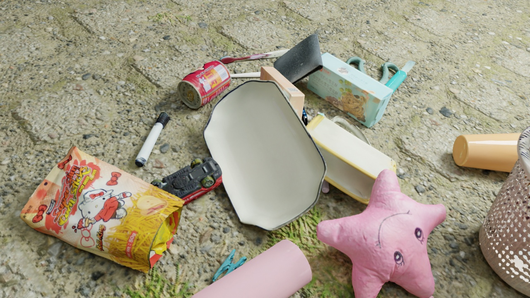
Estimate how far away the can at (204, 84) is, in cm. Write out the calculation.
Opposite edges: (181, 99), (227, 69)
Real size ≈ 11.0 cm
Size in pixels = √((227 - 181)² + (99 - 69)²) = 55 px
Focal length ≈ 380 px
Distance from the camera = focal length × real size / size in pixels = 380 × 11.0 / 55 = 76.0 cm
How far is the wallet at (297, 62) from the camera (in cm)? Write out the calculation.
Opposite edges: (273, 66), (317, 35)
Real size ≈ 11.4 cm
Size in pixels = √((317 - 273)² + (66 - 35)²) = 54 px
Distance from the camera = focal length × real size / size in pixels = 380 × 11.4 / 54 = 80.2 cm
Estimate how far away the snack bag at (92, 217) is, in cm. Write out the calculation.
Opposite edges: (40, 183), (169, 246)
Real size ≈ 20.0 cm
Size in pixels = √((169 - 40)² + (246 - 183)²) = 144 px
Distance from the camera = focal length × real size / size in pixels = 380 × 20.0 / 144 = 52.8 cm
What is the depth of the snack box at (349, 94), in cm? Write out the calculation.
Opposite edges: (310, 74), (381, 118)
Real size ≈ 17.3 cm
Size in pixels = √((381 - 310)² + (118 - 74)²) = 84 px
Distance from the camera = focal length × real size / size in pixels = 380 × 17.3 / 84 = 78.3 cm
